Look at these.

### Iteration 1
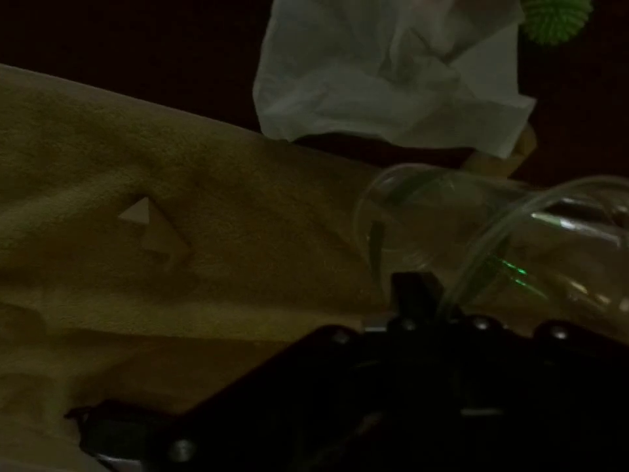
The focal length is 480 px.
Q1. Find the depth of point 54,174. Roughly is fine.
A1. 39 centimetres.

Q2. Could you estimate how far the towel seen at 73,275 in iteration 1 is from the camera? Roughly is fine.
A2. 45 centimetres.


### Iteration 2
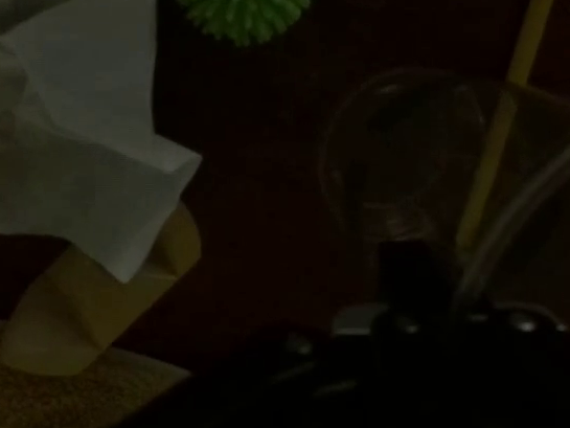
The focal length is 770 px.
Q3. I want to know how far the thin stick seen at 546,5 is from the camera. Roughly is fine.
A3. 24 centimetres.

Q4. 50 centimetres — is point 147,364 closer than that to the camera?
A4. Yes.

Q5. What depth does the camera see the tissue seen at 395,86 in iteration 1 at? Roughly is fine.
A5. 31 centimetres.

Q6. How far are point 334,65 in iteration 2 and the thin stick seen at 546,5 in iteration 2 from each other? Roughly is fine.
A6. 7 centimetres.

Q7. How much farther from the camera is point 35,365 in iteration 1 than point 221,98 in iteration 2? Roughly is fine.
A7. 31 centimetres.

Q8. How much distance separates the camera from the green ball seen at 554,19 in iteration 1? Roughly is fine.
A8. 27 centimetres.

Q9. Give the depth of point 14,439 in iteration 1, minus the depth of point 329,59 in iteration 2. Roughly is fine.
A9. 43 centimetres.

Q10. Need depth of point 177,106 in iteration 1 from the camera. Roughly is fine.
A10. 35 centimetres.

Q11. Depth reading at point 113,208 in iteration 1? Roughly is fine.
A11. 40 centimetres.

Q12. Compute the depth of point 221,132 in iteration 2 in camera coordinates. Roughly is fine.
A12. 23 centimetres.

